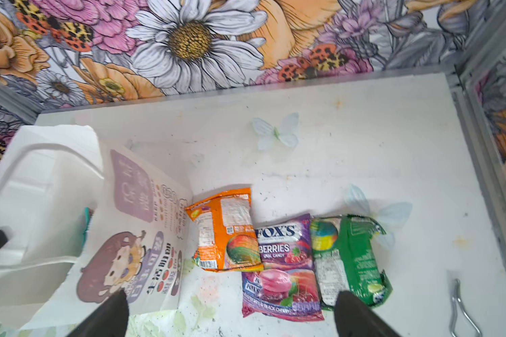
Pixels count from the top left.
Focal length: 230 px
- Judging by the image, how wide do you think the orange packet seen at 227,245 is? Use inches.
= 3.8
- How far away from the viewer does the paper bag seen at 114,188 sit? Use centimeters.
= 23.7
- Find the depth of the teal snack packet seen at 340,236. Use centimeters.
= 35.4
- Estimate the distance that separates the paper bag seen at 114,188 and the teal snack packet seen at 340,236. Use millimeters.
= 323
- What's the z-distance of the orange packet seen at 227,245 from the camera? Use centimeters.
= 38.7
